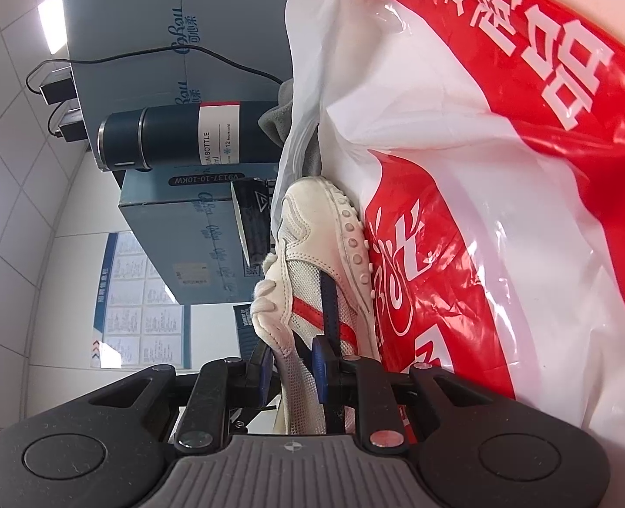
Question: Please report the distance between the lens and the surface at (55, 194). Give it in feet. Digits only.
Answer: 7.7

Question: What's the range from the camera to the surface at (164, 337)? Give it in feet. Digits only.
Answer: 6.9

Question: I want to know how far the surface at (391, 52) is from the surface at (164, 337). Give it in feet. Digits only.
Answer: 7.8

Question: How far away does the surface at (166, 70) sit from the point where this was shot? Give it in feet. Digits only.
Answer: 0.9

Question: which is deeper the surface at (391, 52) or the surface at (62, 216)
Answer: surface at (62, 216)

